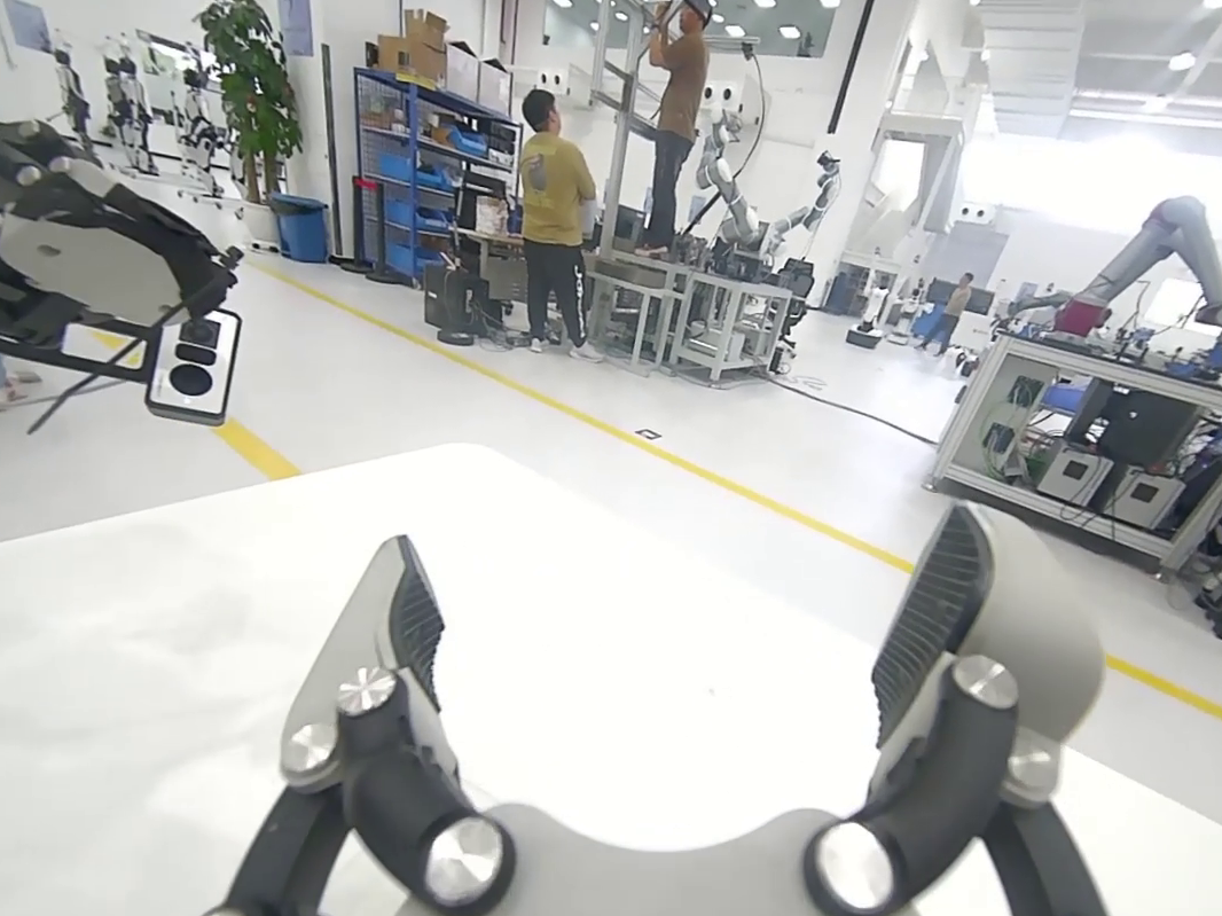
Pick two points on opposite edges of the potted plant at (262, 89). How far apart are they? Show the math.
Physical size ~ 54.4 cm
Edge pixels: (223, 101), (290, 82)
Size in the image = sqrt((290 - 223)**2 + (101 - 82)**2) = 70 px
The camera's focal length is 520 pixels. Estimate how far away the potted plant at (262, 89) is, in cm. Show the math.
Distance = focal length * physical size / size in the image = 520 * 54.4 / 70 = 404.1 cm
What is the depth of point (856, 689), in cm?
49.1
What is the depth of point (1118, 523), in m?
2.605
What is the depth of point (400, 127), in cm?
410.8
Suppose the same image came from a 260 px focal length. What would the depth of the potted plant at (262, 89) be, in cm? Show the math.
Distance = focal length * physical size / size in the image = 260 * 54.4 / 70 = 202.1 cm
